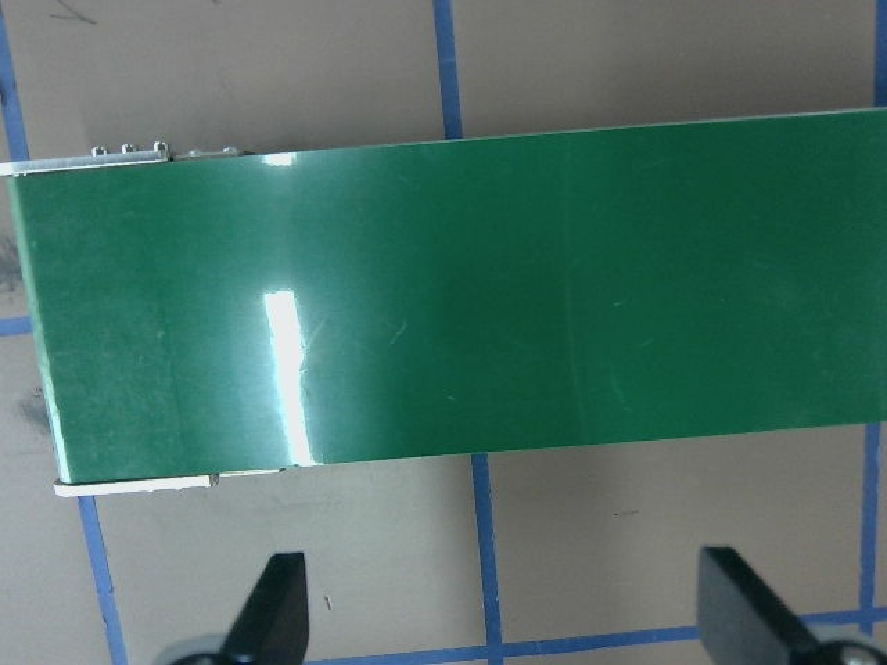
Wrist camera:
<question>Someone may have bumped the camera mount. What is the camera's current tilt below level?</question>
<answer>Around 80 deg</answer>
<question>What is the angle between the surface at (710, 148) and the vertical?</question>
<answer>Around 89 deg</answer>
